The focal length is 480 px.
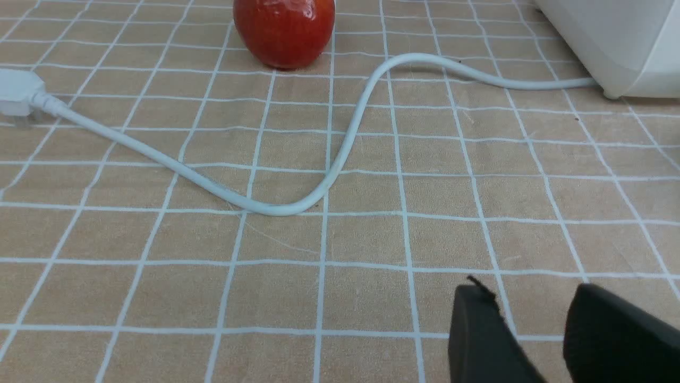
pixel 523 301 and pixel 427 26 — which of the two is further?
pixel 427 26

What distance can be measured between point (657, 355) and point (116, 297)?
0.224 metres

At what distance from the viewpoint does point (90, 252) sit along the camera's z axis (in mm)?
253

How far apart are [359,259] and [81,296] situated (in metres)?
0.139

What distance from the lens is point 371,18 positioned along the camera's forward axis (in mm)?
477

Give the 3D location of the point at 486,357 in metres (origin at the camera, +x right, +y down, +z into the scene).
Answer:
(0.026, 0.029, 0.086)

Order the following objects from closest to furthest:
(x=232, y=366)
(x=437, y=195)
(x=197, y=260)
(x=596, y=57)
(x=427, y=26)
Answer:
1. (x=232, y=366)
2. (x=197, y=260)
3. (x=437, y=195)
4. (x=596, y=57)
5. (x=427, y=26)

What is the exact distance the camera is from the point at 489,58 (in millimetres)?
433

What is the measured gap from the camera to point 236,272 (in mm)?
249

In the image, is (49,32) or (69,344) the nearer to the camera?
(69,344)

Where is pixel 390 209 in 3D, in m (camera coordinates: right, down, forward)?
(0.028, 0.007, 0.290)

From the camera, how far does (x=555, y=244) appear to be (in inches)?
10.96

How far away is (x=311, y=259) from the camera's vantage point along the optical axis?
10.16 inches

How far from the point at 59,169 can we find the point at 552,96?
0.365 meters

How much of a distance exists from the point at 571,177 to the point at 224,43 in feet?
1.000

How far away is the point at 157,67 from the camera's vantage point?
39.3 cm

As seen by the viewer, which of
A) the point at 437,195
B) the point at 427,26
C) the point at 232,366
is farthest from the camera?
the point at 427,26

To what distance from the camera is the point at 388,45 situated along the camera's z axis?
0.440m

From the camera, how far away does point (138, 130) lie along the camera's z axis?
0.332m

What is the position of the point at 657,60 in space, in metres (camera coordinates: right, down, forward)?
(0.222, -0.097, 0.341)

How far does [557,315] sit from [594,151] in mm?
157

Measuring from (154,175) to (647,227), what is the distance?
0.304 m

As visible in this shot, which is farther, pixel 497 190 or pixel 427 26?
pixel 427 26
